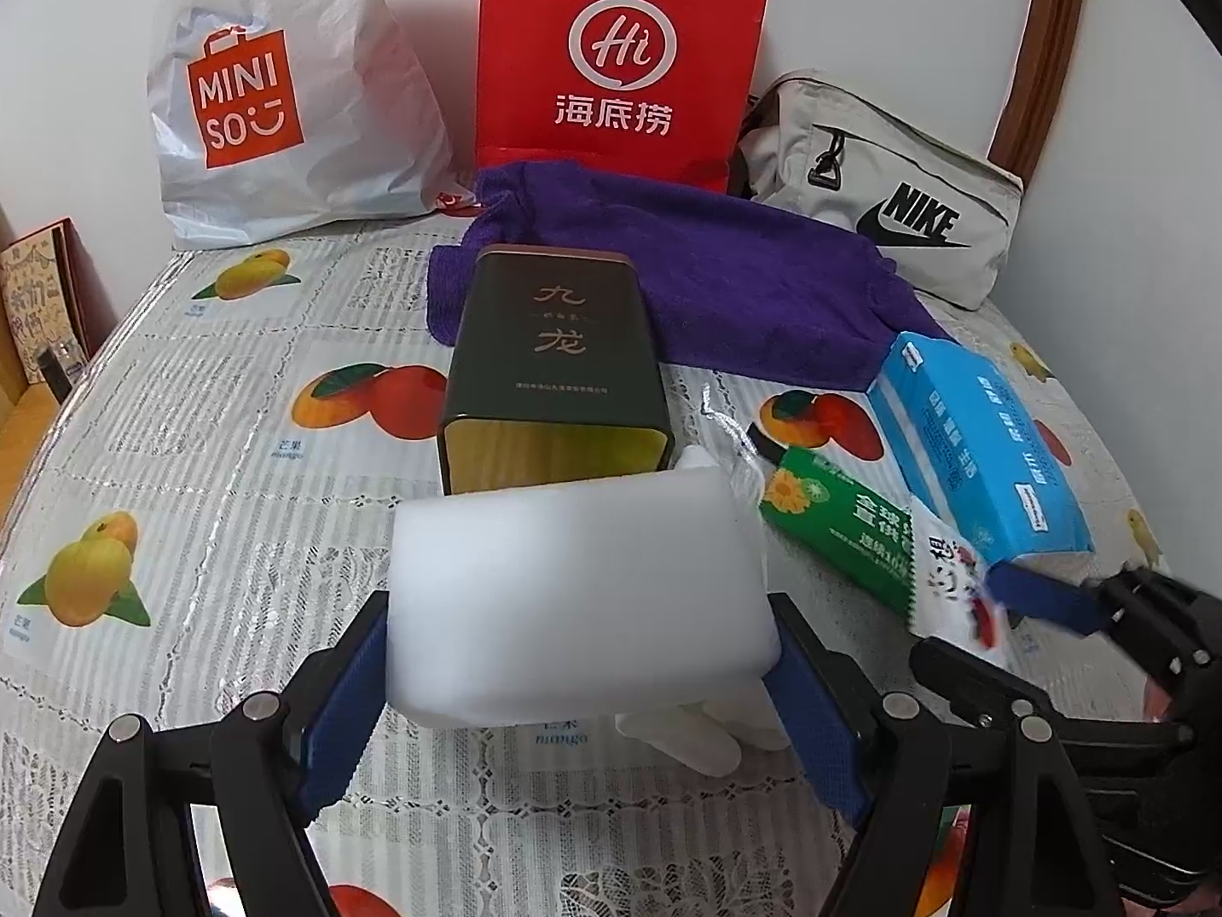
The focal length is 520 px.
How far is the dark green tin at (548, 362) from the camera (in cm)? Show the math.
Physical size: about 7.7 cm
Edges: (448, 373), (654, 351)
Size in the image = sqrt((654 - 448)^2 + (373 - 351)^2) = 207 px
Depth = focal length * physical size / size in the image = 520 * 7.7 / 207 = 19.3 cm
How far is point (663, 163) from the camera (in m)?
0.397
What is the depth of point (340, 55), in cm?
23.2
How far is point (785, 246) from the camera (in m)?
0.417
